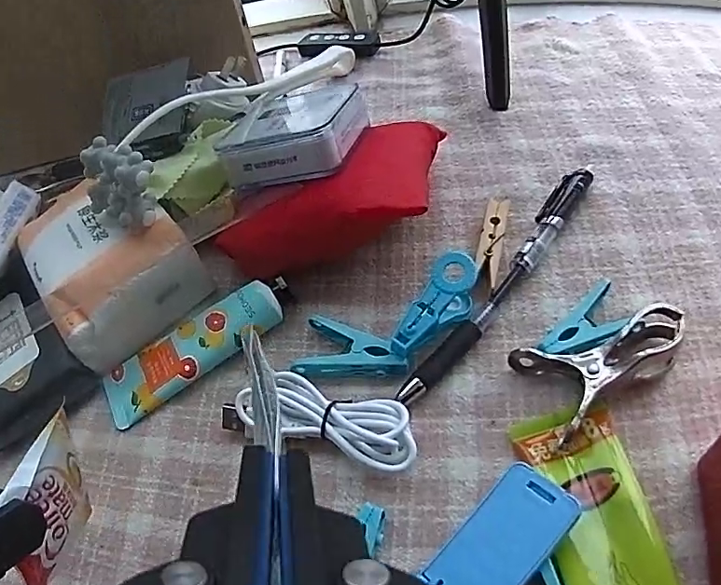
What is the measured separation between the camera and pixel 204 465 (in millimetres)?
249

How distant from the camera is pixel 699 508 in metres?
0.199

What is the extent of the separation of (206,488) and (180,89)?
237 millimetres

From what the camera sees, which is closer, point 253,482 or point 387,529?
point 253,482

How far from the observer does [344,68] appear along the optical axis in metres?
0.410

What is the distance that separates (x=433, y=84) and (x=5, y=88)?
1.100ft

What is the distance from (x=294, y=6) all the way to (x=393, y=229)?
0.279 metres

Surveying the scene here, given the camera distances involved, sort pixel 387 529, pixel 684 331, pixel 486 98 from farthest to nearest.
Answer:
1. pixel 486 98
2. pixel 684 331
3. pixel 387 529

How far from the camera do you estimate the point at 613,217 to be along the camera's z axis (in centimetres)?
29.5

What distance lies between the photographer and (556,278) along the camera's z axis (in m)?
0.278

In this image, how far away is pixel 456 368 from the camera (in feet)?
0.849

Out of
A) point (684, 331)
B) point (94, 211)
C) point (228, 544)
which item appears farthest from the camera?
point (94, 211)

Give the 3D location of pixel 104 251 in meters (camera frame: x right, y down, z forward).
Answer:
(-0.131, -0.022, 0.276)

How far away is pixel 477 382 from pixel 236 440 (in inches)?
4.44

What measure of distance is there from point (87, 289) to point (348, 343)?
134 mm

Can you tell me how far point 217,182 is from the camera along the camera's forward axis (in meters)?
0.319

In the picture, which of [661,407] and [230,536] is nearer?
[230,536]

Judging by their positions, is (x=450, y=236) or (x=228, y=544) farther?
(x=450, y=236)

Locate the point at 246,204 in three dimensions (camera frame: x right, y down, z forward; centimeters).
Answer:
(-5.7, -4.5, 28.4)

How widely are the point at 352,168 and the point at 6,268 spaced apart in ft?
0.815

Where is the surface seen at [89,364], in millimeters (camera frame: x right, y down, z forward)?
(-142, 38, 276)

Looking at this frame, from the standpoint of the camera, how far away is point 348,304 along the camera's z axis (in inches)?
11.40

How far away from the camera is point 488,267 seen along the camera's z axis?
0.281m
